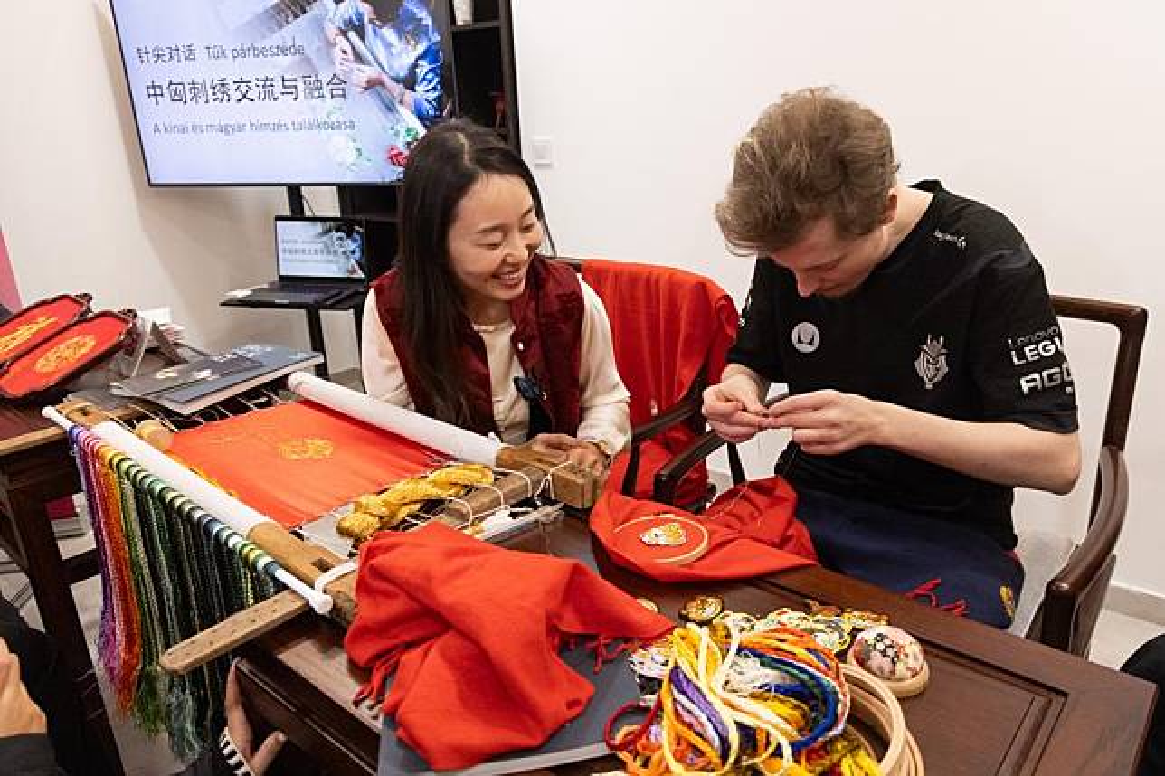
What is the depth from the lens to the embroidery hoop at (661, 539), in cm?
95.4
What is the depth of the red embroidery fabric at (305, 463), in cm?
125.1
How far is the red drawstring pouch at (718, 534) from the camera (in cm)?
94.6
